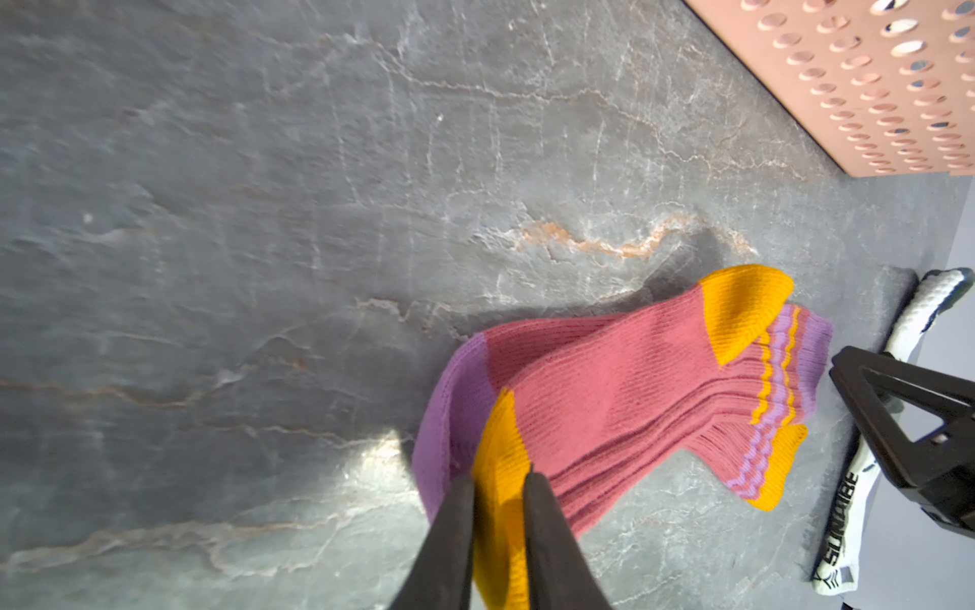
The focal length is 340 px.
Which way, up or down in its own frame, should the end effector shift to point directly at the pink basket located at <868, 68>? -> Move the gripper up.
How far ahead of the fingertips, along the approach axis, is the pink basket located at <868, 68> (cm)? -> About 12.0 cm along the axis.
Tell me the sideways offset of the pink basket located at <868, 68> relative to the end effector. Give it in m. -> It's 0.171 m right.
